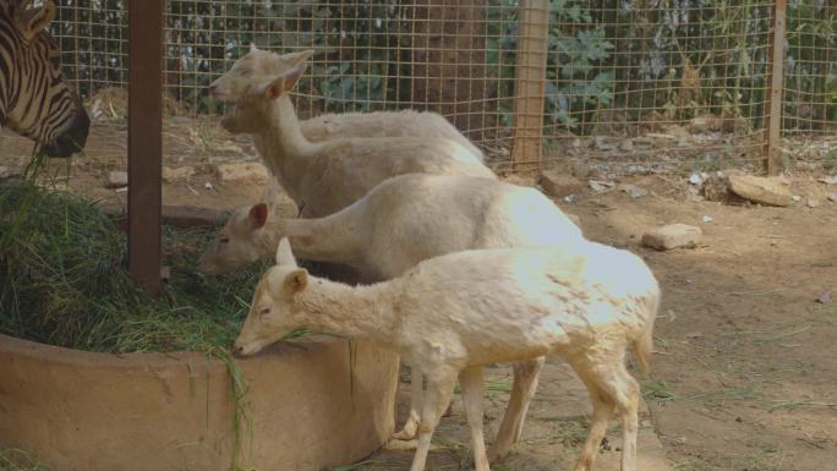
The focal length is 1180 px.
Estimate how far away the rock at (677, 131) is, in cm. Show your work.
Edge pixels: (664, 131), (690, 133)
True span ≈ 28.9 cm
Span in the image = √((690 − 664)² + (133 − 131)²) = 26 px
Depth = focal length × true span / span in the image = 1180 × 28.9 / 26 = 1311.6 cm
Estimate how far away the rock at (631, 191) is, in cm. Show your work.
Edge pixels: (618, 185), (647, 195)
True span ≈ 29.8 cm
Span in the image = √((647 − 618)² + (195 − 185)²) = 31 px
Depth = focal length × true span / span in the image = 1180 × 29.8 / 31 = 1134.3 cm
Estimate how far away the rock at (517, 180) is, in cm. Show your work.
Edge pixels: (501, 175), (536, 182)
True span ≈ 35.0 cm
Span in the image = √((536 − 501)² + (182 − 175)²) = 36 px
Depth = focal length × true span / span in the image = 1180 × 35.0 / 36 = 1147.2 cm
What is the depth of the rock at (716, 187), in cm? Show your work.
Edge pixels: (717, 171), (717, 201)
True span ≈ 29.2 cm
Span in the image = 201 − 171 = 30 px
Depth = focal length × true span / span in the image = 1180 × 29.2 / 30 = 1148.5 cm
